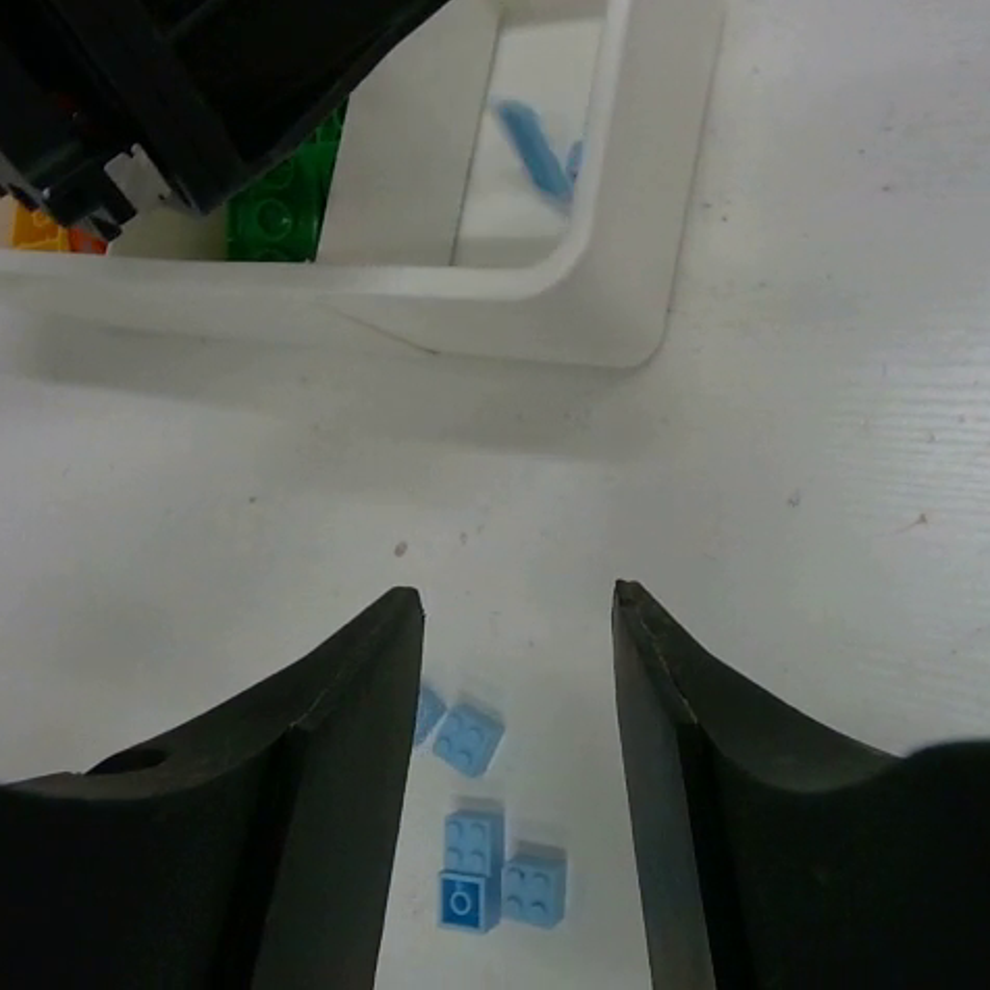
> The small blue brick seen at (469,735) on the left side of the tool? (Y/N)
Y
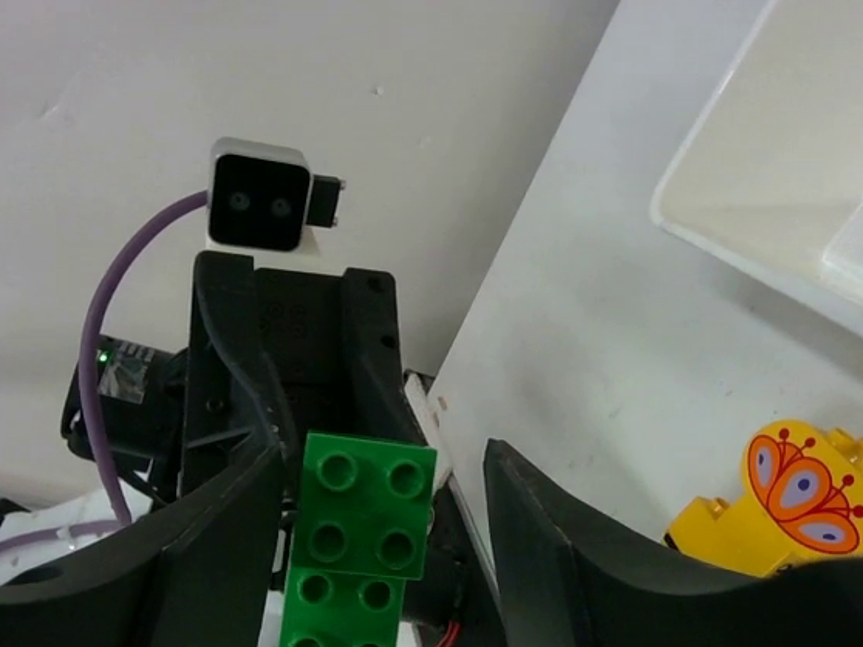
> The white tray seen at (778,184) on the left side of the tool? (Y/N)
N
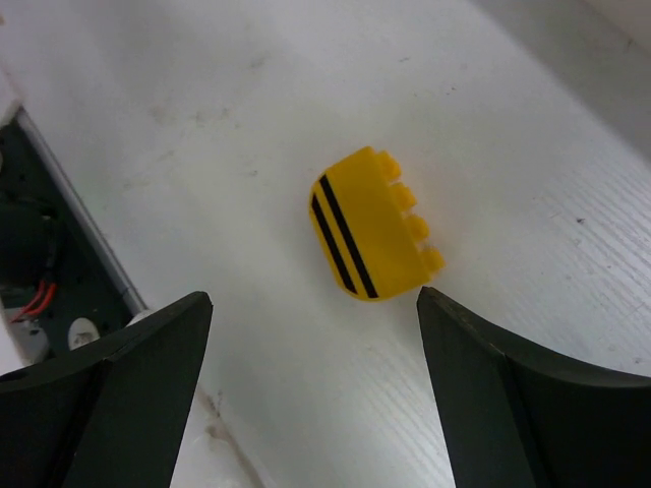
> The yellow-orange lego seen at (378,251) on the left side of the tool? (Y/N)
N
